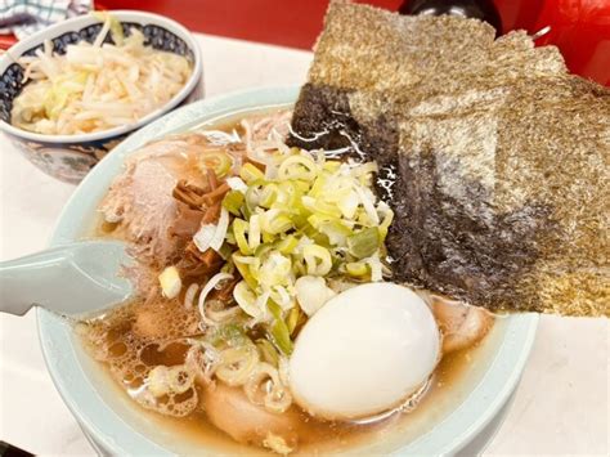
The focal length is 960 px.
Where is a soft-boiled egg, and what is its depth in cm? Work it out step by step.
Location: (364, 353)
Opposite edges: (295, 399), (429, 309)
Size in pixels = √((429 - 295)² + (399 - 309)²) = 161 px
Real size ≈ 5.5 cm
Distance = focal length × real size / size in pixels = 960 × 5.5 / 161 = 32.8 cm
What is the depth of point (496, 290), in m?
0.347
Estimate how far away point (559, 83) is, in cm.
36.6
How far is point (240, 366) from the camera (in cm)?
34.8
